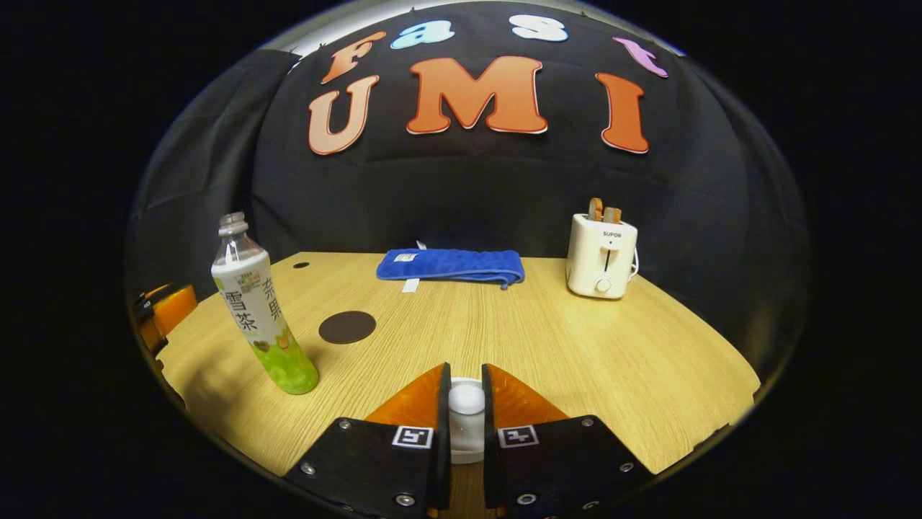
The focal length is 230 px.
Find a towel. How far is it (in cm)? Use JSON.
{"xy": [430, 264], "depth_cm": 57.3}
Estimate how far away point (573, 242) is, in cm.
49.7
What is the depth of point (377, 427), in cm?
6.6
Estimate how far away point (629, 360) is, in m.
0.235
